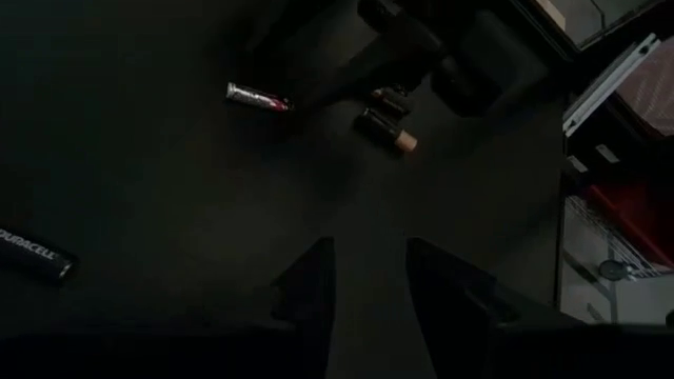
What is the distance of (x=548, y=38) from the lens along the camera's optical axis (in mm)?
487

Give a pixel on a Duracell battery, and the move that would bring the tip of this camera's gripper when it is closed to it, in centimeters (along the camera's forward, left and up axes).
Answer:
[31,253], offset (2.7, 13.5, -0.6)

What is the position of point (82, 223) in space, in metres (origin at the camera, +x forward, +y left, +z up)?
(0.159, 0.121, -0.015)

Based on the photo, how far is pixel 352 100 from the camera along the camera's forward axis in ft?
0.894

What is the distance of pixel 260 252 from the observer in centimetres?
19.7

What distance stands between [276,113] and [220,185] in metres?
0.067

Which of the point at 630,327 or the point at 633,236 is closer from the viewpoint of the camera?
the point at 630,327

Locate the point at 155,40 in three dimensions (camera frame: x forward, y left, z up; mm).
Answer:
(206, 112, 92)

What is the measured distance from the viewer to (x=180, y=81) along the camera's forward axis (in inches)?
8.09

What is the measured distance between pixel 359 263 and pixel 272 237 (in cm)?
6.2

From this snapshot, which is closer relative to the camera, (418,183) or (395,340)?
(395,340)

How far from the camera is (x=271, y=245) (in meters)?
0.202

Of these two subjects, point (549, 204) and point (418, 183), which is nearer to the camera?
point (418, 183)

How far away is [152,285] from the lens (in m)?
0.165

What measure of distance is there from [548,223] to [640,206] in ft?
6.234

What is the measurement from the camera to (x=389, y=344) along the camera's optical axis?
220mm

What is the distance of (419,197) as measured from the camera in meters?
0.276

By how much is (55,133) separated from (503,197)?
0.347m
